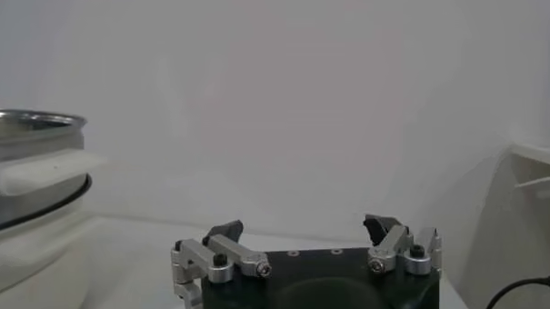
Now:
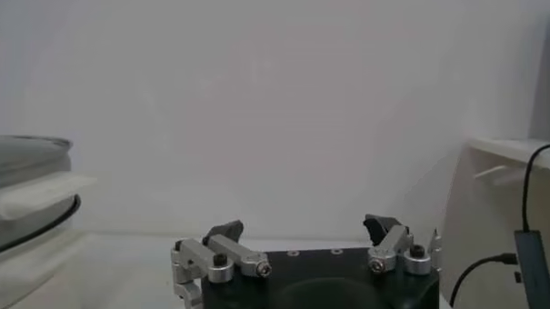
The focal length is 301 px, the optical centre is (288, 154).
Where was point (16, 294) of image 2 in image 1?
[18, 274]
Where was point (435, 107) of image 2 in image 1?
[477, 108]
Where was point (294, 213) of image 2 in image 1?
[313, 211]
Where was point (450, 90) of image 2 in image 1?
[495, 89]
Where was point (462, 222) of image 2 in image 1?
[497, 235]
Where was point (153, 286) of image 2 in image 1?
[161, 277]
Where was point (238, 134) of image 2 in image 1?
[260, 125]
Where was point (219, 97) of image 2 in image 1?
[243, 84]
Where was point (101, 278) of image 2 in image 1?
[110, 263]
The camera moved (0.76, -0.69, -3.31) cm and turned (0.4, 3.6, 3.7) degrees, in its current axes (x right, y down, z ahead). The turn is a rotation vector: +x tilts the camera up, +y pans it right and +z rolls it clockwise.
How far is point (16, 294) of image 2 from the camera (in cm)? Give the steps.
Match in image 1: (18, 274)
Lens distortion: small
With the camera's turn undone = (18, 274) rotated by (-0.4, -3.6, -3.7) degrees = (-10, 303)
Parallax in x = -10 - 16 = -26 px
Pixels from centre = -10 - 288 = -298 px
Depth = (focal length * move right - pixels from centre * move ahead) / parallax = (301 * 0.76 - (-298) * (-3.31)) / (-26) = (228.76 - 986.38) / (-26) = -757.62 / (-26) = 29.1 cm
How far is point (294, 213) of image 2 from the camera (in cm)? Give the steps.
Match in image 1: (313, 211)
Lens distortion: small
With the camera's turn undone = (313, 211) rotated by (-0.4, -3.6, -3.7) degrees = (298, 212)
Parallax in x = 298 - 294 = 4 px, too small to triangulate
Estimated depth ≈ 61.1 cm
